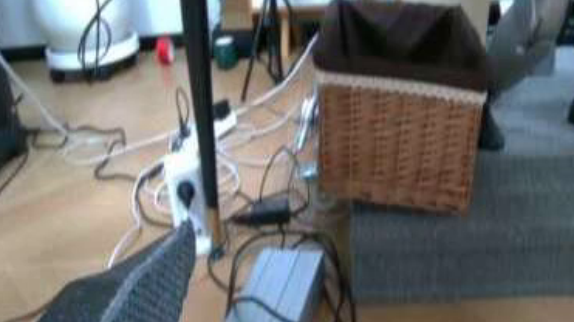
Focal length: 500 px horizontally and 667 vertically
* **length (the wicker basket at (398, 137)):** 28.4 cm.
